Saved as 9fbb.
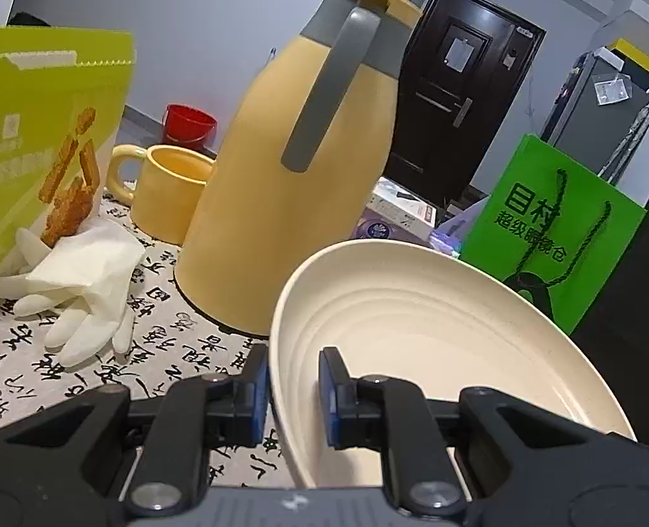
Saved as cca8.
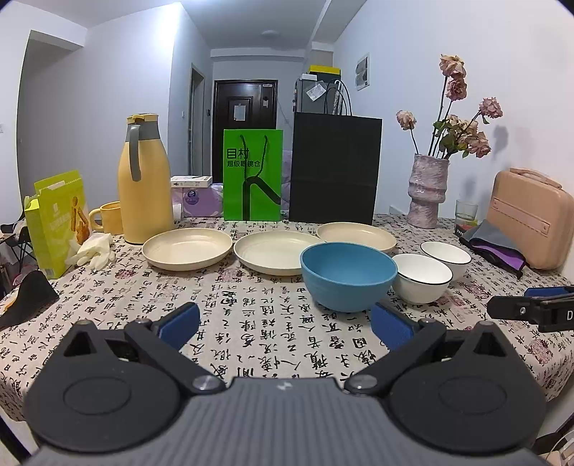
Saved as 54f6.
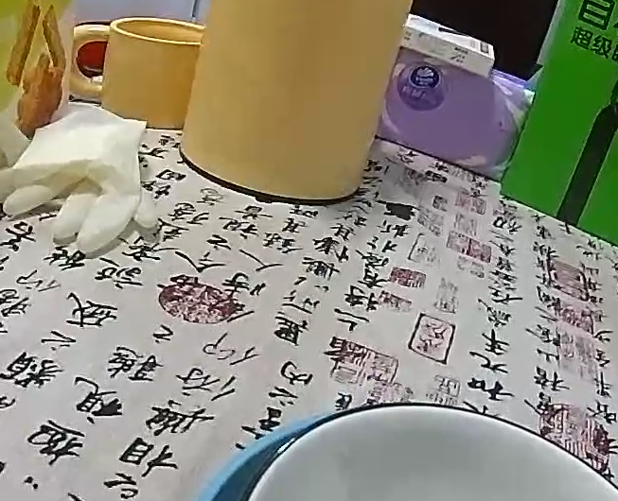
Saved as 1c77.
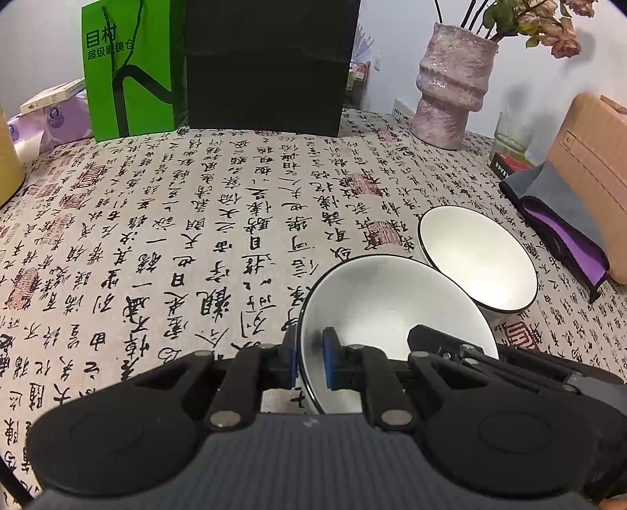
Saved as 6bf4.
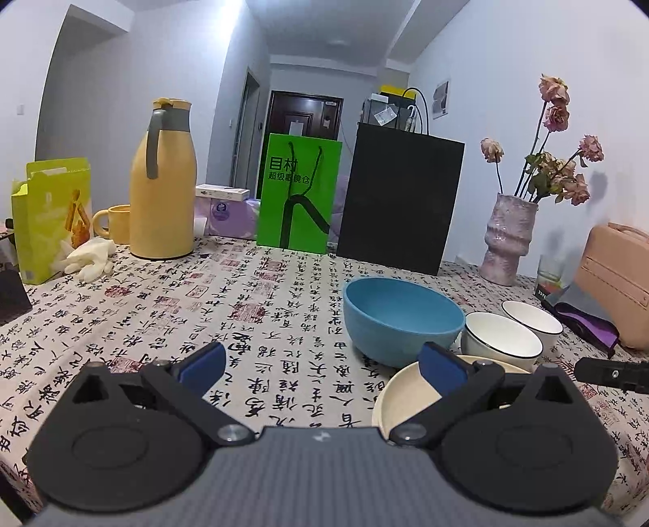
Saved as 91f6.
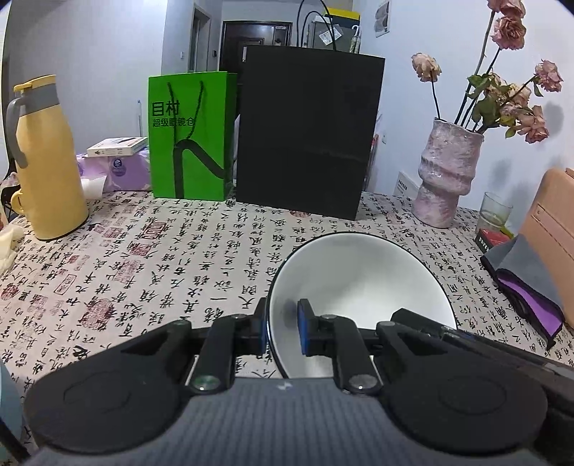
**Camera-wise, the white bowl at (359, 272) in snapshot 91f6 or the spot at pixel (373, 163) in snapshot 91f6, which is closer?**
That's the white bowl at (359, 272) in snapshot 91f6.

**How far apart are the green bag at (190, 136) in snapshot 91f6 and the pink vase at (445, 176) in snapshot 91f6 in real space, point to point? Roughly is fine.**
Roughly 2 feet.

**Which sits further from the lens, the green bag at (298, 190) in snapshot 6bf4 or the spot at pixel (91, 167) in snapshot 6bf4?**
The spot at pixel (91, 167) in snapshot 6bf4 sits farther back.

